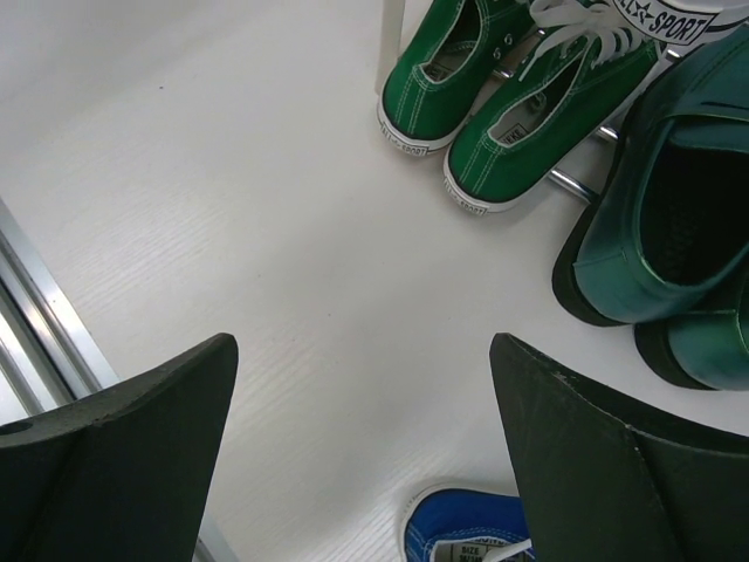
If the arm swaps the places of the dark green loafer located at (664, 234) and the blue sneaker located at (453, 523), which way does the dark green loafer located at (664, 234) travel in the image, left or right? left
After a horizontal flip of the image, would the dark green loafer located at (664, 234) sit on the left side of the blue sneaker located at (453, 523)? yes
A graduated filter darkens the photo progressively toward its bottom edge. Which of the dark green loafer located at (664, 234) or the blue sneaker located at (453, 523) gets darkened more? the blue sneaker
